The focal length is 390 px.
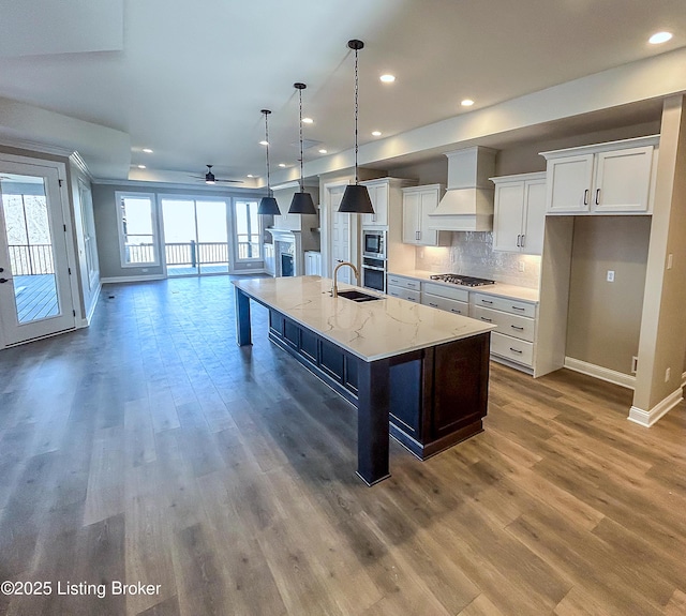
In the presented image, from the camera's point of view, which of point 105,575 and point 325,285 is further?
point 325,285

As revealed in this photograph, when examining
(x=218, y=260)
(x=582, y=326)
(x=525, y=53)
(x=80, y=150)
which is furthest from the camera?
(x=218, y=260)

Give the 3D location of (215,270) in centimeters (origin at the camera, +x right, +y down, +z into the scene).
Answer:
(-396, -117, 1215)

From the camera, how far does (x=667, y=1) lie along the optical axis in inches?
86.1

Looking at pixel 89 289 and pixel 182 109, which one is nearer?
pixel 182 109

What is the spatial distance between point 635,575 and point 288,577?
1615 millimetres

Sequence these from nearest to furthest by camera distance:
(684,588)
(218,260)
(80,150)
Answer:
1. (684,588)
2. (80,150)
3. (218,260)

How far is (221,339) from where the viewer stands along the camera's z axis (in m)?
5.43

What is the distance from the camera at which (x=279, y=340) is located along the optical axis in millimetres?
5133

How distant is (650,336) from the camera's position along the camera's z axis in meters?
3.14

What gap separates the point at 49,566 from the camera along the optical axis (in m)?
1.86

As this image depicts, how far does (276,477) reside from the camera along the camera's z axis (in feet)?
8.34

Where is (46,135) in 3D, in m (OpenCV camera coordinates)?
(-3.53, -2.05, 4.64)

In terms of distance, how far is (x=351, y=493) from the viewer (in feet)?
7.84

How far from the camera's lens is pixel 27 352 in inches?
193

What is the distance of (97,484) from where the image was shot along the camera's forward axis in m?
2.45

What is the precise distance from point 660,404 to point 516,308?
1.48 meters

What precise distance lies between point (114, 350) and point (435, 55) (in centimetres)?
484

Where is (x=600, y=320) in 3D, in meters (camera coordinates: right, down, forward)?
(2.72, 0.14, 4.11)

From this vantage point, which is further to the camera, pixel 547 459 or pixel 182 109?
pixel 182 109

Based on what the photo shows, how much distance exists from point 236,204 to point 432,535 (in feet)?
37.1

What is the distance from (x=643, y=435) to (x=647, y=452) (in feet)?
0.90

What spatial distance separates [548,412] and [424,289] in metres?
2.40
